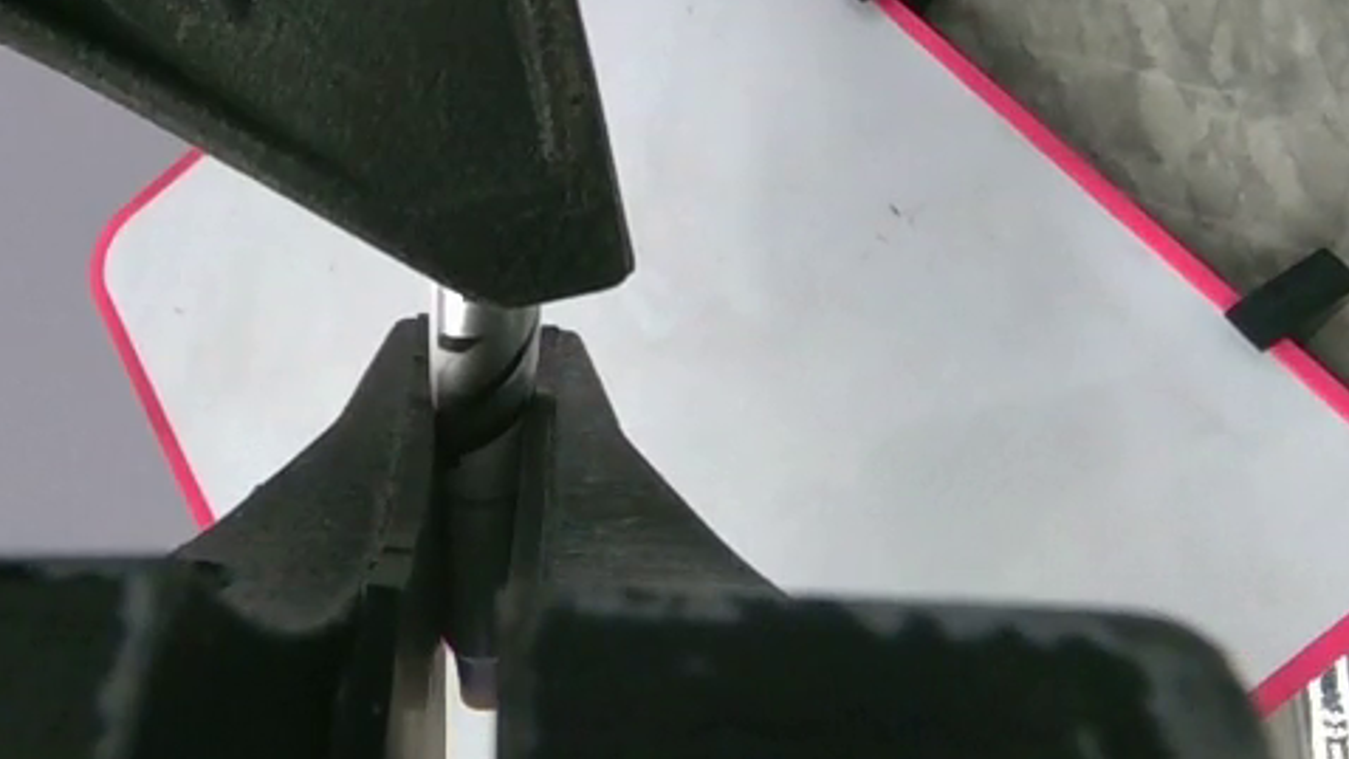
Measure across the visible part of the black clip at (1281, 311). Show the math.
Physical span ≈ 3.1 cm
Edge pixels: (1250, 340), (1338, 260)
Span in the image = √((1338 − 1250)² + (340 − 260)²) = 119 px
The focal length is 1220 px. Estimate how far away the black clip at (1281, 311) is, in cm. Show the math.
Distance from the camera = focal length × physical span ÷ span in the image = 1220 × 3.1 ÷ 119 = 31.8 cm
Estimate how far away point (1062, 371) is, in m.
0.320
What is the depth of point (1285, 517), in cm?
28.9
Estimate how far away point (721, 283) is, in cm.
36.5
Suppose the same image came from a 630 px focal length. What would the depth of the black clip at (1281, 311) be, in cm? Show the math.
Distance from the camera = focal length × physical span ÷ span in the image = 630 × 3.1 ÷ 119 = 16.4 cm
